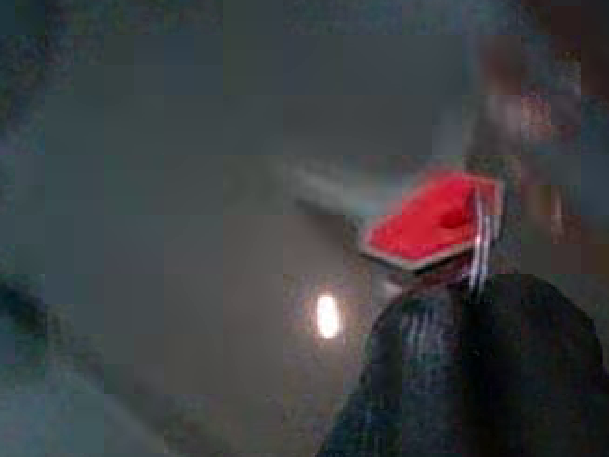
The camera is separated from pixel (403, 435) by six centimetres.
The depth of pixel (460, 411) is seven centimetres.
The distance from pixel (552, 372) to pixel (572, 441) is one centimetre.
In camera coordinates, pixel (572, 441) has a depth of six centimetres.
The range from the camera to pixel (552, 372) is seven centimetres.
